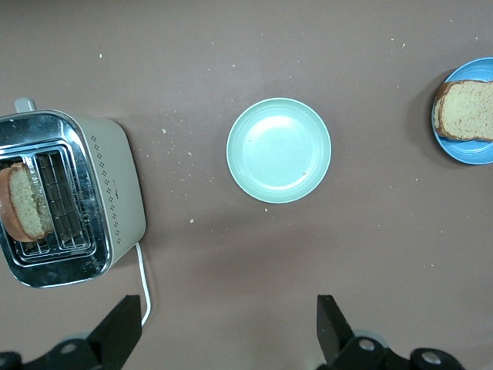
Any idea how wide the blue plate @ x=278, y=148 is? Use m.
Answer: Around 0.200 m across.
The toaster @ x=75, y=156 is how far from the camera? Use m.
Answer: It's about 0.405 m away.
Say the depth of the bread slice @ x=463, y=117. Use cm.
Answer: 55.3 cm from the camera.
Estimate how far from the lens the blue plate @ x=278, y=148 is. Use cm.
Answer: I'd say 58.6 cm.
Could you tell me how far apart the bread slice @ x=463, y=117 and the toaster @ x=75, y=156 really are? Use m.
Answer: Just about 0.661 m.
